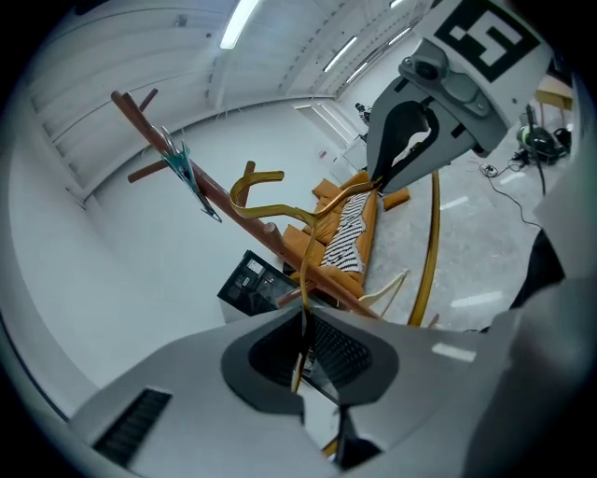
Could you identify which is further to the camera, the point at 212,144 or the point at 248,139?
the point at 248,139

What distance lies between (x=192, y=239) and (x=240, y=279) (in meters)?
0.656

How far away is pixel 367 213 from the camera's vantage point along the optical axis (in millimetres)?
1508

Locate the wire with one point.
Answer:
(303, 280)

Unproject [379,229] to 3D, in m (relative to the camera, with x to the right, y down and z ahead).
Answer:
(0.979, -0.118, 1.621)

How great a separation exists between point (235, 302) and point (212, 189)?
841 mm

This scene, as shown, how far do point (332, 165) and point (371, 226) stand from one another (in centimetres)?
163.5

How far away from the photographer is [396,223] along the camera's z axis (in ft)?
4.702

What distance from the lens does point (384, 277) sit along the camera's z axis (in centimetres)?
116.1

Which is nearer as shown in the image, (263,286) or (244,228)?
(244,228)

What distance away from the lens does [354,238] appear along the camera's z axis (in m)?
1.327

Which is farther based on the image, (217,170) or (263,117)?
(263,117)

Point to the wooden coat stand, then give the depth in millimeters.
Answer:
(254,226), 241 millimeters

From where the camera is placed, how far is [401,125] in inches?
4.01

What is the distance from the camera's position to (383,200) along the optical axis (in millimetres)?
1844

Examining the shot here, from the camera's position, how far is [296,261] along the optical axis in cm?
26.6

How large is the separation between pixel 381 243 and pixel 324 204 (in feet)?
2.985

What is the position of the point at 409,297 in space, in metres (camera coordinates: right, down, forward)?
(0.825, 0.444, 0.861)

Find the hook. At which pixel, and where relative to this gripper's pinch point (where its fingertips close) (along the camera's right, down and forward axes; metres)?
(253, 180), offset (-0.055, -0.111, 0.021)

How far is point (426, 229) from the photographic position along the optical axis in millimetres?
1067
